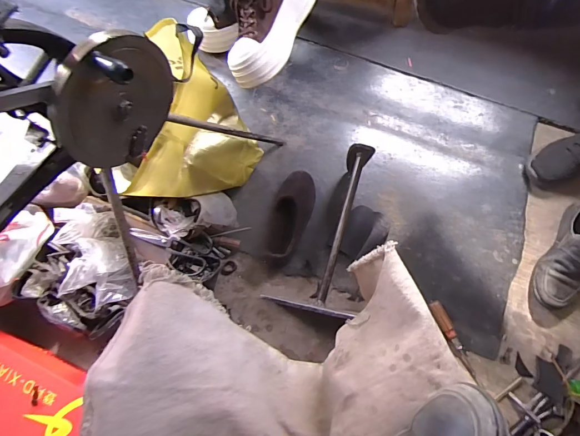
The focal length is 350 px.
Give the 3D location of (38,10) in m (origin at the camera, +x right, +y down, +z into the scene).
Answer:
(-0.660, -0.543, 0.928)

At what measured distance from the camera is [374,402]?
1.160ft

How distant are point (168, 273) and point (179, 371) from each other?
0.10m

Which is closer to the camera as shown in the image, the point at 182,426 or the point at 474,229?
the point at 182,426

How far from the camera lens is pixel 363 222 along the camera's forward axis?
0.81 metres

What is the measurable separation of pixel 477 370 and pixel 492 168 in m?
0.46

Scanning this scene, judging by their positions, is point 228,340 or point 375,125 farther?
point 375,125

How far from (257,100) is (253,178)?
20.8cm

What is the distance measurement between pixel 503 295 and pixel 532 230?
17.4cm

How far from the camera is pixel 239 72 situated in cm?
66.4

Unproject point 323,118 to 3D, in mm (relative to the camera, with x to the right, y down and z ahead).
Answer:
(81, -246, 871)

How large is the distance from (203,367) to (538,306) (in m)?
0.72

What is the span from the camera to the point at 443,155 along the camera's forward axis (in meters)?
0.85

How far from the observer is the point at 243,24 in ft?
2.16

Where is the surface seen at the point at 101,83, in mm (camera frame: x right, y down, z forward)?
(-202, -145, 380)

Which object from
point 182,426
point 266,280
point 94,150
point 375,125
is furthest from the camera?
point 375,125

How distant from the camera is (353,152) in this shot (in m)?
0.74

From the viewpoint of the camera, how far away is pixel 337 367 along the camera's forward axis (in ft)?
1.38

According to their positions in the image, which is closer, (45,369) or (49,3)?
(45,369)

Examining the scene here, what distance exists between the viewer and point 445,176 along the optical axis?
83.3 centimetres

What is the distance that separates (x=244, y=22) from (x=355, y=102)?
0.35 m

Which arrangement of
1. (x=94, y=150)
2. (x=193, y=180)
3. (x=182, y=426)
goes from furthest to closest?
1. (x=193, y=180)
2. (x=94, y=150)
3. (x=182, y=426)

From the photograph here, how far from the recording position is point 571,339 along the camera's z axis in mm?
718
